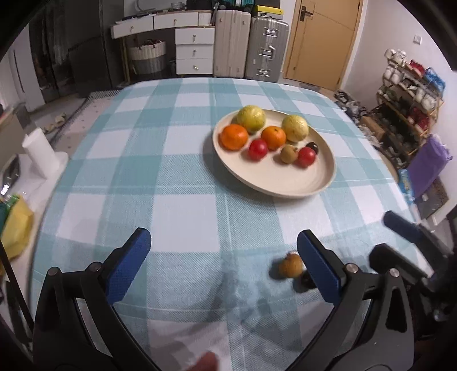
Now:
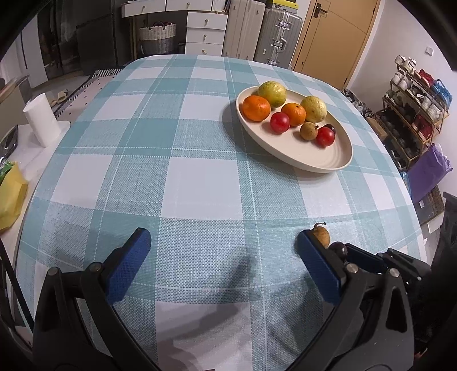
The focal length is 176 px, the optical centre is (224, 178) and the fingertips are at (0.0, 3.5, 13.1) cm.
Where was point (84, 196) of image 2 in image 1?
[84, 232]
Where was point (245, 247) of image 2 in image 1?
[222, 275]
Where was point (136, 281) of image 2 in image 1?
[131, 303]
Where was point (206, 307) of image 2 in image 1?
[189, 325]
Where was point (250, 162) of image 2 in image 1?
[228, 194]
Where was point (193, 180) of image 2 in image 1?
[175, 217]
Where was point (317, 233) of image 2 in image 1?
[289, 261]
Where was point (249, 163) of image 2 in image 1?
[227, 195]
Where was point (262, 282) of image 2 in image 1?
[238, 305]
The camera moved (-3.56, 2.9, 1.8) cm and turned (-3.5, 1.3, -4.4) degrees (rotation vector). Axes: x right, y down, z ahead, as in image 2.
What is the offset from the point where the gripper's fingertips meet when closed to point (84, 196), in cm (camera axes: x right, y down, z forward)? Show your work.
Match in image 1: (84, 232)
Lens distortion: too large to triangulate
Depth by eye ≈ 16.4 cm
Right of the camera ≈ -17.1 cm
Down from the camera ≈ 2.2 cm
From the fingertips = (right, down, depth) − fingertips = (-17.1, 2.2, 16.4) − (0.0, 3.5, 13.1) = (-17.1, -1.3, 3.3) cm
Is that point where the fingertips would close? no
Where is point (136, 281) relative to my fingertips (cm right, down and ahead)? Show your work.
Match in image 1: (131, 303)
Lens distortion: too large to triangulate
Depth by eye ≈ 12.8 cm
Right of the camera ≈ -8.2 cm
Down from the camera ≈ 9.5 cm
From the fingertips = (right, down, depth) − fingertips = (-8.2, 9.5, 12.8) − (0.0, 3.5, 13.1) = (-8.2, 6.0, -0.3) cm
Is that point where the fingertips would close? no
